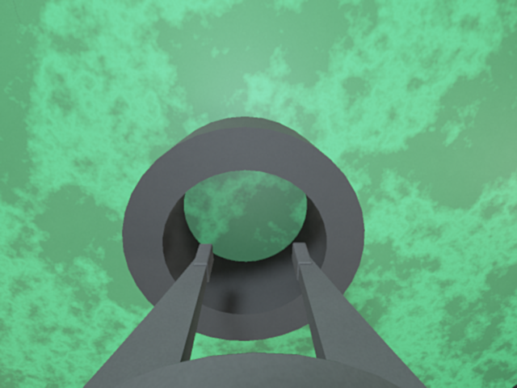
Question: How far ahead of the fingertips, along the approach axis, is the roll of tape seen at <234, 284>? A rough figure will do.
Answer: 2 centimetres forward.

Question: For alignment with the roll of tape seen at <234, 284>, would you move the gripper left or right?
Answer: The answer is left.

Question: What's the depth to the spot at pixel <161, 20>? A rough figure will do.
Answer: 14 centimetres or so.

Question: Should the end effector go left or right so it's aligned with the spot at pixel <288, 45>?
Answer: Should be right.

Question: Should the end effector go left or right so it's aligned with the spot at pixel <6, 111>?
Answer: From what I can see, left.

Question: Up or down, in the image from the gripper's camera, to point the fingers at the roll of tape seen at <234, 284>?
Answer: Should be down.

Question: For the fingers to point straight at the spot at pixel <161, 20>, how much horizontal and vertical travel is needed? A rough figure will do.
Answer: 4 centimetres left and 10 centimetres up.

